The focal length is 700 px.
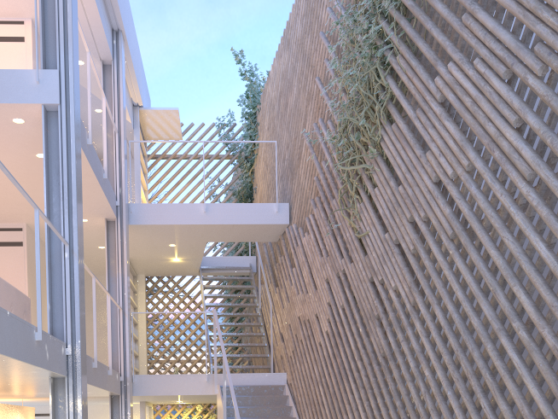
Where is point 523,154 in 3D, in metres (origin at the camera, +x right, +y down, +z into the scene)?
(0.72, -0.14, 2.27)

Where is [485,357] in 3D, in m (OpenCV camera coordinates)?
(0.73, 0.51, 2.46)

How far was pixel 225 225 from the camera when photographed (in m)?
5.79

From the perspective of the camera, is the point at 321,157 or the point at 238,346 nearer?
the point at 321,157

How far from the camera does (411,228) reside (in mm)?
3127

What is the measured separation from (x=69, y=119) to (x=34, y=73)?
0.86 feet

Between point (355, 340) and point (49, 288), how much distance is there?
1671mm

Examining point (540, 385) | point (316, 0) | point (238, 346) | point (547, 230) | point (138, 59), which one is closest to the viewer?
point (540, 385)

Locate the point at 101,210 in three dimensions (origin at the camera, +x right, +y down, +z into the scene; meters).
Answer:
(-1.29, 0.02, 5.34)

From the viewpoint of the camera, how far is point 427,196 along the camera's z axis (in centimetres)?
296

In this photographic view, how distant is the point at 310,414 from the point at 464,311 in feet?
7.35

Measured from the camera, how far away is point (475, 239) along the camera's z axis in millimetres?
2870

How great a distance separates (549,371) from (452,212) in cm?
90

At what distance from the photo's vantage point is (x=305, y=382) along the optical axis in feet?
16.1

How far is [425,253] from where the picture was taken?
2.96 metres

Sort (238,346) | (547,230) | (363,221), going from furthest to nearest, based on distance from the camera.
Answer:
(238,346) → (547,230) → (363,221)

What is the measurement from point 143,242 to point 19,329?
3570 mm

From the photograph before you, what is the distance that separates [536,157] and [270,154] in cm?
476

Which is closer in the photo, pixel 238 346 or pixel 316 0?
pixel 316 0

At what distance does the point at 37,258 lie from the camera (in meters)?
2.95

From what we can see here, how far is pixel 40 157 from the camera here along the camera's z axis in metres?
4.37

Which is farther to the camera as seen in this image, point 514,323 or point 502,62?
point 502,62

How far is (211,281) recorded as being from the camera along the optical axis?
24.7ft
